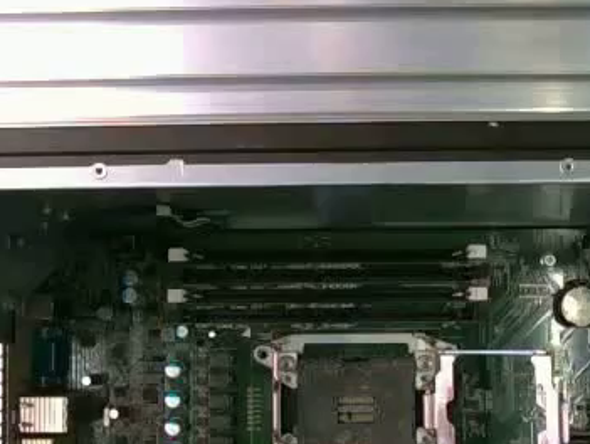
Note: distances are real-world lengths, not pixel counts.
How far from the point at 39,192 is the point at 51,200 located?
7.2cm

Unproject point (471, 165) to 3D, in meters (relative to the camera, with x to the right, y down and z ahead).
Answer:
(0.051, -0.016, 0.195)

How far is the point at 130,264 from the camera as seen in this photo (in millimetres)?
348

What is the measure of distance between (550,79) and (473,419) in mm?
188

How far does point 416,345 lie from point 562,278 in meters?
0.083

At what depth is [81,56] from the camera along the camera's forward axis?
0.382 m

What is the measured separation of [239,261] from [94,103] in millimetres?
123

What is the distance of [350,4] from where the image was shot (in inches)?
14.98

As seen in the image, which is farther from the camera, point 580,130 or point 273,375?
point 273,375

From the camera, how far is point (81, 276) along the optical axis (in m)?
0.348

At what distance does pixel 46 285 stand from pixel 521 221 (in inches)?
9.57

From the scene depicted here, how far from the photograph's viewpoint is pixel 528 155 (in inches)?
7.66

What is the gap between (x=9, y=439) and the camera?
0.304 metres

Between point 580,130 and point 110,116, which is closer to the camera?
point 580,130

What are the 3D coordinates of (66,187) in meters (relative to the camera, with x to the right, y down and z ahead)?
(-0.068, -0.010, 0.202)

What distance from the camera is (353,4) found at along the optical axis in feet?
1.248

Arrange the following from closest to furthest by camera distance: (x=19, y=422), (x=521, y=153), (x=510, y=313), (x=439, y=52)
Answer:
(x=521, y=153)
(x=19, y=422)
(x=510, y=313)
(x=439, y=52)

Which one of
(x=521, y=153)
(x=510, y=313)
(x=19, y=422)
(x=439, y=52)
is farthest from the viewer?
(x=439, y=52)

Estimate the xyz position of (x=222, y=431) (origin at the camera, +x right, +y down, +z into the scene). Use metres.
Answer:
(-0.036, 0.105, 0.327)

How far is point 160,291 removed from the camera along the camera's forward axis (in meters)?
0.345

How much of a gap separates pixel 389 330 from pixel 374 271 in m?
0.031

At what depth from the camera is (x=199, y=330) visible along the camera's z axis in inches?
13.39

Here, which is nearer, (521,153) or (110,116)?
(521,153)
